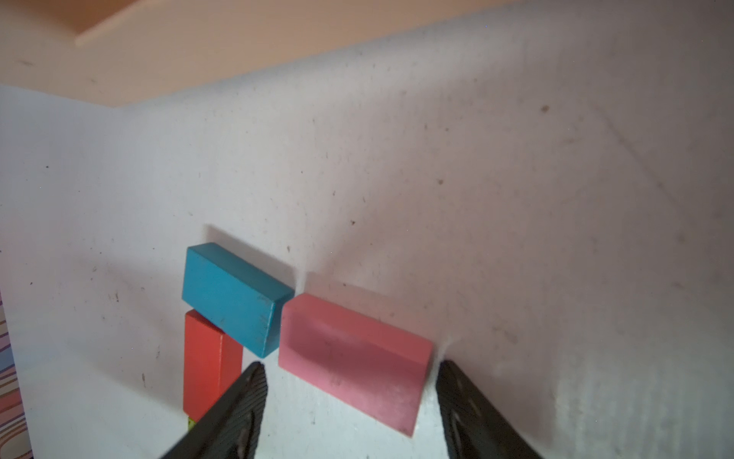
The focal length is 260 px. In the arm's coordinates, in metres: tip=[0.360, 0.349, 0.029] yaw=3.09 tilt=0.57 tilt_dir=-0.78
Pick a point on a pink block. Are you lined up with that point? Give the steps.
Pink block: at (354, 358)
Going straight down, the gripper lands at: (360, 371)
Error right in the picture ~ -0.003 m
Error up in the picture ~ 0.004 m
Picture right, in the arm's axes = (cos(yaw), sin(yaw)) = (cos(3.09), sin(3.09)) = (-0.999, 0.052)
Picture up, in the arm's axes = (-sin(yaw), cos(yaw)) = (-0.052, -0.999)
Move = error right * picture right + error up * picture up = -0.003 * (-0.999, 0.052) + 0.004 * (-0.052, -0.999) = (0.003, -0.004) m
Target = tip + move = (0.360, 0.349) + (0.003, -0.004) = (0.363, 0.345) m
Length of the move = sqrt(0.003**2 + (-0.004)**2) = 0.005 m
Lined up (within 0.02 m)? 0.005 < 0.02, so yes
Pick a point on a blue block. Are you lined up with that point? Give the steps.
Blue block: at (229, 294)
Going straight down, the gripper lands at: (360, 371)
Error right in the picture ~ -0.070 m
Error up in the picture ~ 0.016 m
Picture right, in the arm's axes = (cos(yaw), sin(yaw)) = (cos(3.09), sin(3.09)) = (-0.999, 0.052)
Picture up, in the arm's axes = (-sin(yaw), cos(yaw)) = (-0.052, -0.999)
Move = error right * picture right + error up * picture up = -0.070 * (-0.999, 0.052) + 0.016 * (-0.052, -0.999) = (0.069, -0.020) m
Target = tip + move = (0.360, 0.349) + (0.069, -0.020) = (0.429, 0.329) m
Length of the move = sqrt(0.069**2 + (-0.020)**2) = 0.072 m
Lined up (within 0.02 m)? 0.072 >= 0.02, so no
